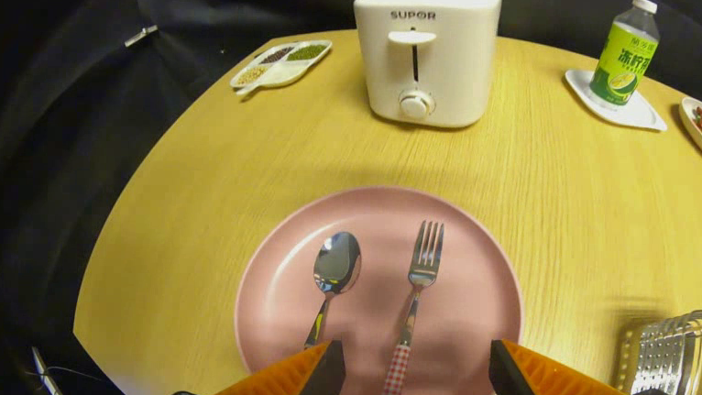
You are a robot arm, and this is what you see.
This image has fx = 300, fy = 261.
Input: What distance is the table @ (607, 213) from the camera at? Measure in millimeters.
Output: Roughly 196 millimeters
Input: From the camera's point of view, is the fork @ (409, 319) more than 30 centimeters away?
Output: No
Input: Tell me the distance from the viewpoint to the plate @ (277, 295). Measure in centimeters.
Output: Roughly 22.3 centimeters
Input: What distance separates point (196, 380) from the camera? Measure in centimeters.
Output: Roughly 20.1 centimeters
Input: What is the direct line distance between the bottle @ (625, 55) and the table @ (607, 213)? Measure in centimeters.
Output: Roughly 23.2 centimeters
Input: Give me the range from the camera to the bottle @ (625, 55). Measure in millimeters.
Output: Roughly 198 millimeters
